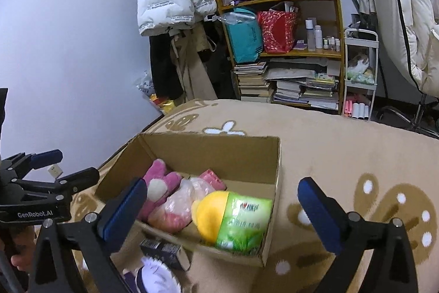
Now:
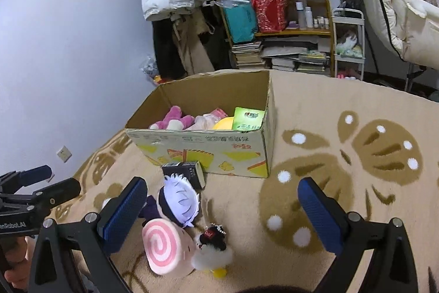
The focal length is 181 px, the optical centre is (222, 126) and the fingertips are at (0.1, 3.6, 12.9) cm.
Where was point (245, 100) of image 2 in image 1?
[246, 169]
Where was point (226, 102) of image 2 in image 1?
[220, 165]
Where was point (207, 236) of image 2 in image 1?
out of view
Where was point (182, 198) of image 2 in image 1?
[162, 289]
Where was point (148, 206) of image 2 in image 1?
[128, 281]
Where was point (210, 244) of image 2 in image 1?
out of view
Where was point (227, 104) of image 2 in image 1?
[222, 168]
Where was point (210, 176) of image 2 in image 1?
[195, 256]
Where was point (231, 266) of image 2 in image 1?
out of view
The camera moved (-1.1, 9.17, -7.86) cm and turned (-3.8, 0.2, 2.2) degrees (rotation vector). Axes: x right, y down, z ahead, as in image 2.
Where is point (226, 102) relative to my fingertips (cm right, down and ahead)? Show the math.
Match in image 1: (220, 165)
Lens distortion: small
Corrected for the turn = (220, 165) rotated by (3.8, -0.2, -2.2) degrees = (221, 153)
Shift in y = 153 - 102 = 51 px
Pixels from centre = 153 - 126 = 27 px
Depth = (focal length * move down - pixels from centre * move ahead) / shift = (181 * 9.17 - 27 * (-7.86)) / 51 = (1659.77 - (-212.22)) / 51 = 1871.99 / 51 = 36.7 cm
Right of the camera = (x - centre x) * depth / focal length = (226 - 222) * 36.7 / 181 = 0.8 cm
Down from the camera = (y - centre y) * depth / focal length = (102 - 126) * 36.7 / 181 = -4.9 cm
Offset = (right, down, depth) - fingertips = (0.8, -4.9, 36.7) - (0.1, 3.6, 12.9) = (0.7, -8.5, 23.8) cm
Is that point where the fingertips would close? no
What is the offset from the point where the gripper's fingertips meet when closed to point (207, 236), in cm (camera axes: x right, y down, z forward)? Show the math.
Match in image 1: out of view, so can't triangulate
Estimated depth ≈ 19.7 cm
Right of the camera ≈ -1.9 cm
Down from the camera ≈ 13.8 cm
Offset = (right, down, depth) - fingertips = (-1.9, 13.8, 19.7) - (0.1, 3.6, 12.9) = (-2.0, 10.2, 6.8) cm
Is that point where the fingertips would close? no
